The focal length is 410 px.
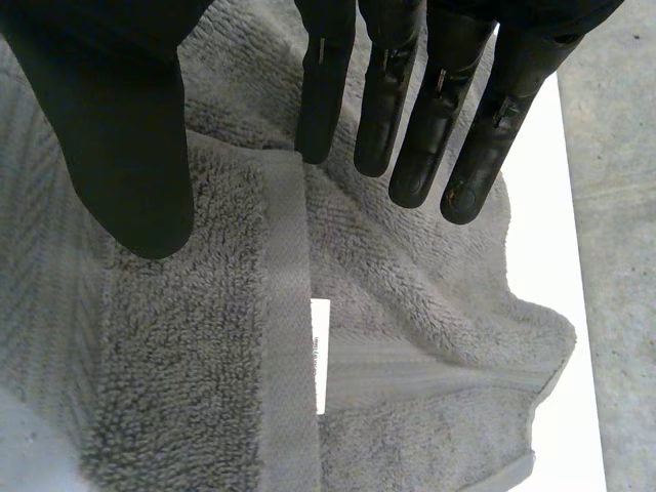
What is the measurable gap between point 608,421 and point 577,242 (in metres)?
0.221

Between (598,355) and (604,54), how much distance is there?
16.46 inches

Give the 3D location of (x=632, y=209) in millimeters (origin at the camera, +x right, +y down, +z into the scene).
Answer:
(387, -42, 502)

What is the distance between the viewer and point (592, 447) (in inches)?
17.66

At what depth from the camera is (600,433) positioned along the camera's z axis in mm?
470

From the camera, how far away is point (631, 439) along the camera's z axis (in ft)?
1.481

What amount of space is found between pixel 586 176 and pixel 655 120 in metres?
0.097

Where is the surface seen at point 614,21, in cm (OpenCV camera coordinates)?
(41.3, -31.6, 57.0)

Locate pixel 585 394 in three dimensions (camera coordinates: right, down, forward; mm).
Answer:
(299, 173, 457)

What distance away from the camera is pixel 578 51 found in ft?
1.958

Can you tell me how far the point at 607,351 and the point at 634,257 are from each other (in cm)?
11.9

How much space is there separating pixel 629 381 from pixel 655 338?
0.188ft

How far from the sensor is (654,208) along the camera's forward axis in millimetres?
486

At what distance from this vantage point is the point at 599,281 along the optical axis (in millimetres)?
509

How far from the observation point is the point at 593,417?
1.521 ft

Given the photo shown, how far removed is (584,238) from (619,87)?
0.701ft

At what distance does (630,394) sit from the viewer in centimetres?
46.1

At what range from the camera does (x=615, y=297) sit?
493mm
